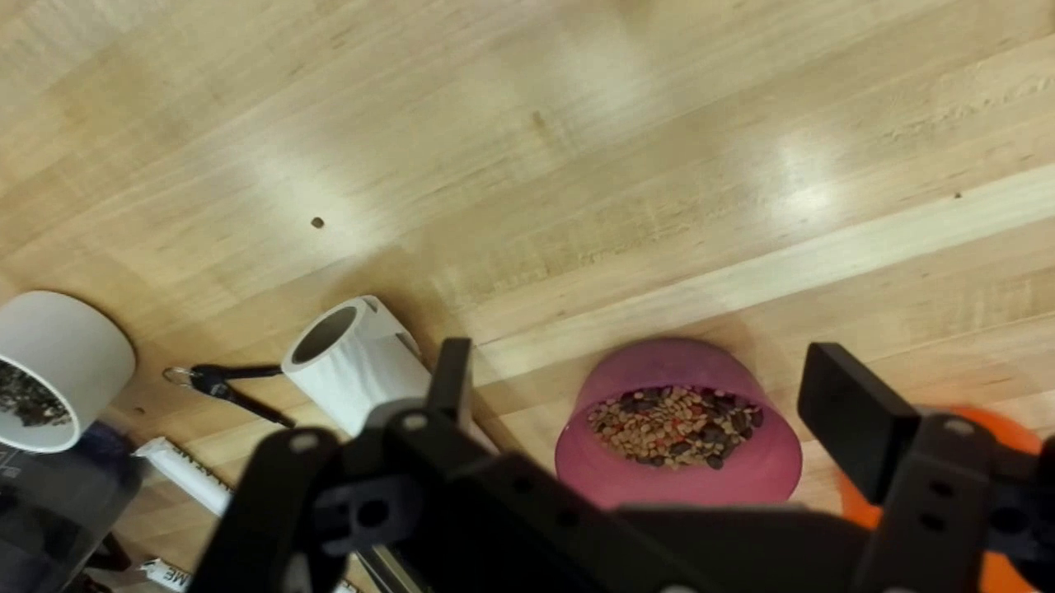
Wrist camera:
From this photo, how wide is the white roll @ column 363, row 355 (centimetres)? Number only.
5.5
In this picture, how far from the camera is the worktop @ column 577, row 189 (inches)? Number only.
10.6
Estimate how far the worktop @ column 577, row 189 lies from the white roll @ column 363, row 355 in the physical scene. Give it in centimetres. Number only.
12.5
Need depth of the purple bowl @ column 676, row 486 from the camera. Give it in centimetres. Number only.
34.2
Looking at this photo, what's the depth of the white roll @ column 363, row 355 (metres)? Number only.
0.283
